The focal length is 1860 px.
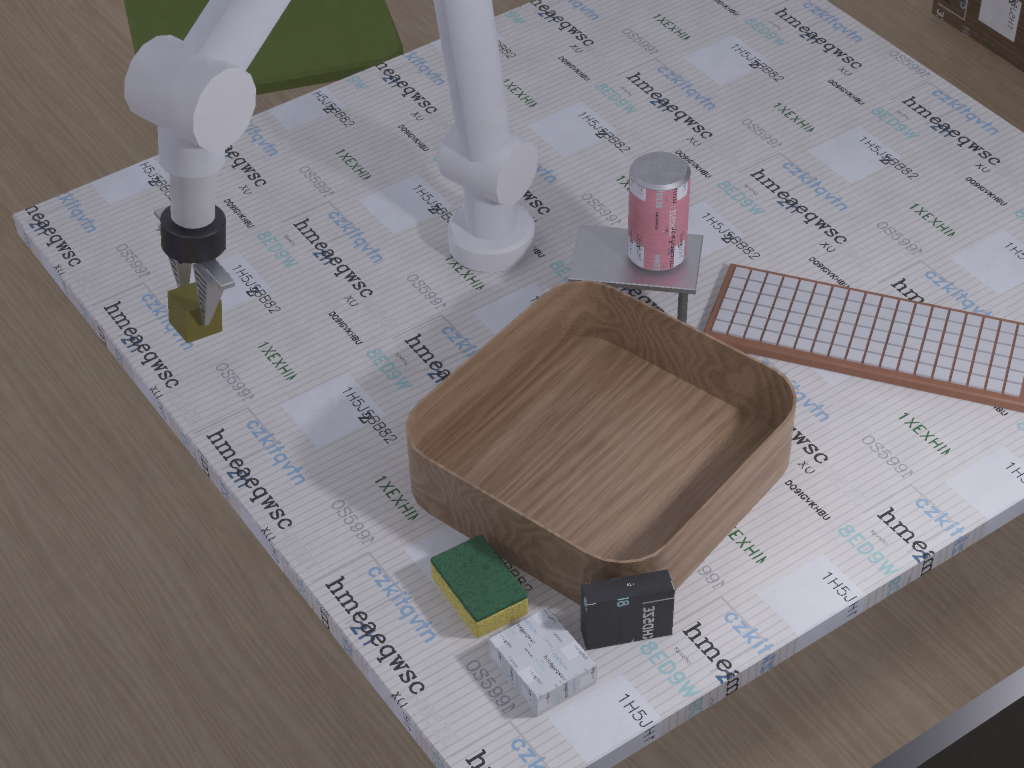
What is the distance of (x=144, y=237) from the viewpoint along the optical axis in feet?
7.35

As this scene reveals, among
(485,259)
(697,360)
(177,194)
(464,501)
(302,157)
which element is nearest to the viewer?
(177,194)

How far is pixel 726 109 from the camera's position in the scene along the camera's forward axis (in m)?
2.39

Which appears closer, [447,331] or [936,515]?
[936,515]

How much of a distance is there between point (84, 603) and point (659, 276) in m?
1.26

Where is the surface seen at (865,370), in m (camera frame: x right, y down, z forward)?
(0.386, -0.015, 2.030)

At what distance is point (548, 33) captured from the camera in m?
2.52

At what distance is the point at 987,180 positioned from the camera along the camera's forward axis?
2.28 metres

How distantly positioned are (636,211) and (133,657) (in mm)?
1223

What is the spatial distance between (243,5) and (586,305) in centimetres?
59.3

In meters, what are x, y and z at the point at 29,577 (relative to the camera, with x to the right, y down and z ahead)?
(-0.759, 0.305, 2.927)

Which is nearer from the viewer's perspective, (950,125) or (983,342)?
(983,342)

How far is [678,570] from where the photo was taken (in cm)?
181.8

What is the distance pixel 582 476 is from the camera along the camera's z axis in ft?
6.38

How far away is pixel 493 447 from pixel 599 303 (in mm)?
210

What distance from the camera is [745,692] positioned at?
2739mm

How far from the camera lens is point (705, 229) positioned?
222.4 cm
